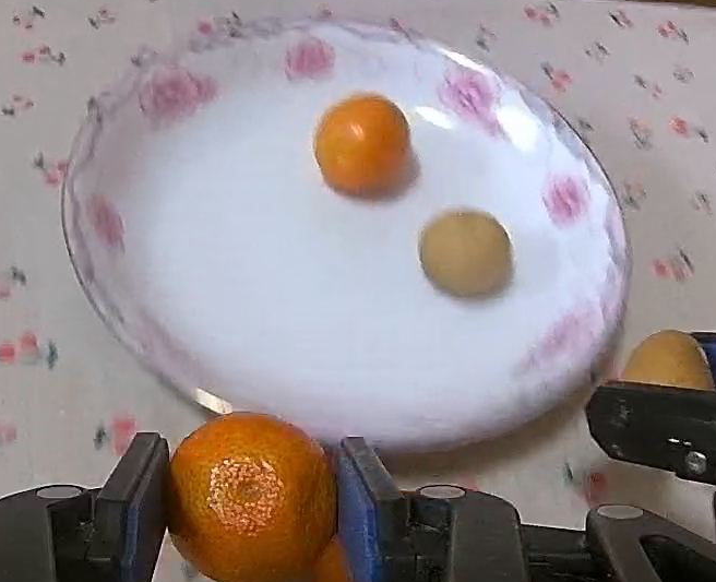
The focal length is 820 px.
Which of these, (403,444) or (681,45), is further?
(681,45)

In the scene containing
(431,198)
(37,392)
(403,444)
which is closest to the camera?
(403,444)

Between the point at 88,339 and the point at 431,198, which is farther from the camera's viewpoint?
the point at 431,198

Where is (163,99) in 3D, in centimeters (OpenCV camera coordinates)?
(-7.0, -6.9, 28.4)

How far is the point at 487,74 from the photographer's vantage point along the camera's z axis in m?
0.31

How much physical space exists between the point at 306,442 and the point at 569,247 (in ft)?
0.53

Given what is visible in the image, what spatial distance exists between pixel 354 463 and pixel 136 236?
0.15 metres

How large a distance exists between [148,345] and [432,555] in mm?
131

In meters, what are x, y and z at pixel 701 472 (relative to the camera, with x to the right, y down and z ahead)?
(0.070, 0.036, 0.153)

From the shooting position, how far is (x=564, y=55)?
38.2cm

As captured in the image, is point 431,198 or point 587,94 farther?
point 587,94

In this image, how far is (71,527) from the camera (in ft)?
0.34

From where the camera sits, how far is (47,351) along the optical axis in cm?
24.1

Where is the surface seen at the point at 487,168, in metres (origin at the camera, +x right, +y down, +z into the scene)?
(0.050, -0.046, 0.309)

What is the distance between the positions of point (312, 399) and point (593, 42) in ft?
0.84

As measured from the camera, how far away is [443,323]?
0.27 meters

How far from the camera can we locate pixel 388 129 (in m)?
0.28

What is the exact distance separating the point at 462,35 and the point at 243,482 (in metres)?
0.29

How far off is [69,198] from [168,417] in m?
0.07

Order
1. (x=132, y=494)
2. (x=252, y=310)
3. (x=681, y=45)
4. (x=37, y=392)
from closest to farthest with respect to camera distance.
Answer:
(x=132, y=494)
(x=37, y=392)
(x=252, y=310)
(x=681, y=45)

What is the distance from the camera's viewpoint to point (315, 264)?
0.27 metres

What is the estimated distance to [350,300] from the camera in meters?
0.27

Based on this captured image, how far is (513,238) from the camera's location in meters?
0.29
